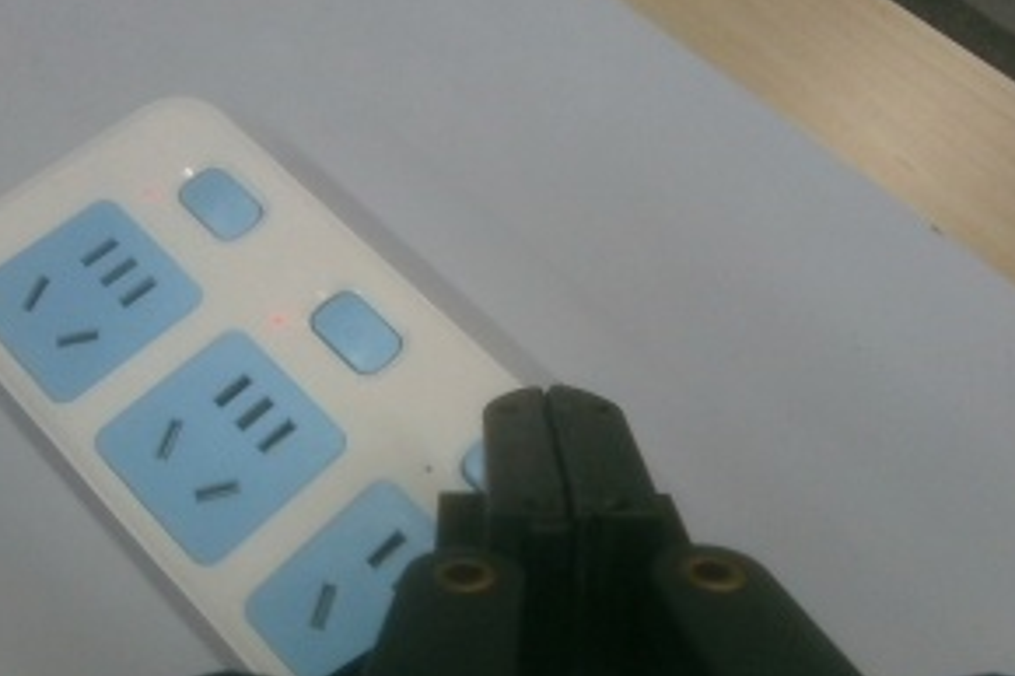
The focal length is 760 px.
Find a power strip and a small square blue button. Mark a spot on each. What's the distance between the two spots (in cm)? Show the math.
Power strip: at (173, 390), depth: about 14.3 cm
Small square blue button: at (358, 334), depth: about 15.0 cm
Gap in the image plane: about 3.6 cm
Depth gap = 15.0 - 14.3 = 0.7 cm
Distance = sqrt(gap in the image plane^2 + depth gap^2) = sqrt(3.6^2 + 0.7^2) = 3.7 cm
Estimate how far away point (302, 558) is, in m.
0.133
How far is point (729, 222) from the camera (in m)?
0.202
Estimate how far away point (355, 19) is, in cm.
22.0
